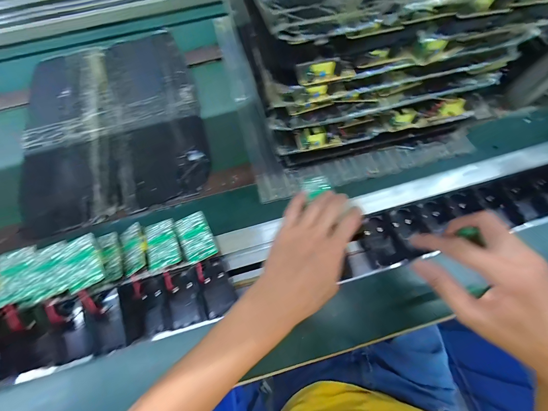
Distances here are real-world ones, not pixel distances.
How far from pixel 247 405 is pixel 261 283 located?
0.58 m

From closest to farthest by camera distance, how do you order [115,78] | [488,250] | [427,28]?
1. [488,250]
2. [427,28]
3. [115,78]

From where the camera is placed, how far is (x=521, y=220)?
0.34 meters

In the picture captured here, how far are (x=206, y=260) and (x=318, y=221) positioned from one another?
0.524 ft

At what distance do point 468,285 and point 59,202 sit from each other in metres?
0.63

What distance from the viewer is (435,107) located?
0.39 meters

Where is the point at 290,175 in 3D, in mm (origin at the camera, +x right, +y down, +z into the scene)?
(30, -55, 450)

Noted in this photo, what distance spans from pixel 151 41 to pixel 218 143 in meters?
0.36

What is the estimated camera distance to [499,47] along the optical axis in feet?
1.04

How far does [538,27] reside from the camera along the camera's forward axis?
313 mm

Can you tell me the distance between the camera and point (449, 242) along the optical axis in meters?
0.25

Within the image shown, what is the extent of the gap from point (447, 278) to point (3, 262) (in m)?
0.50

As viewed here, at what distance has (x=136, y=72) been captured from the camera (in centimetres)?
56.8

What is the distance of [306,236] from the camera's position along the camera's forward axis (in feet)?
0.92

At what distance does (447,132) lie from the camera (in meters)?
0.45

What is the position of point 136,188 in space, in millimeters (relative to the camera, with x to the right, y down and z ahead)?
(-253, -31, 455)

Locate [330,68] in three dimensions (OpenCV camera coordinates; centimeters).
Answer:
(6.6, -15.9, 28.8)

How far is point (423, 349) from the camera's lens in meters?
0.43

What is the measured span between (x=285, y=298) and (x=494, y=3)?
1.314 ft

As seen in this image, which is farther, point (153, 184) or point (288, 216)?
point (153, 184)

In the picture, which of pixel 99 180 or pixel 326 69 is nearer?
pixel 326 69

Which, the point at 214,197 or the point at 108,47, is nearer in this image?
the point at 214,197

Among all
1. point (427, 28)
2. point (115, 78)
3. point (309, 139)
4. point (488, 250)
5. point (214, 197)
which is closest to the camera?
point (488, 250)
